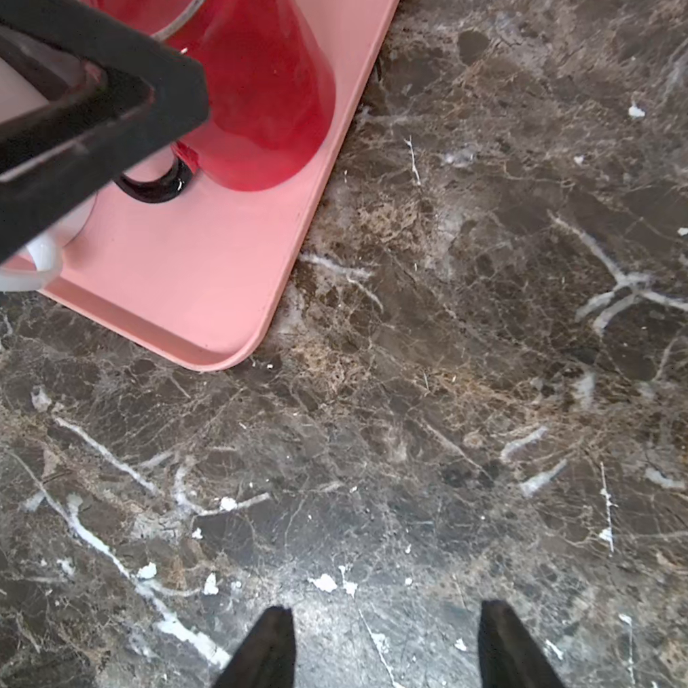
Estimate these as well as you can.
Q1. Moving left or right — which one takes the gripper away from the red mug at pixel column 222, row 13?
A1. Right

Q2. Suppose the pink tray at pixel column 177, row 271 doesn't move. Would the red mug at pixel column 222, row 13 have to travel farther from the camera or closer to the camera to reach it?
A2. Farther

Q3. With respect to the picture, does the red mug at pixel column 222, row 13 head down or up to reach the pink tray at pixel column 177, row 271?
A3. Down

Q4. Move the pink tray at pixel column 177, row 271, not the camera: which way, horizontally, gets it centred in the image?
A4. Right

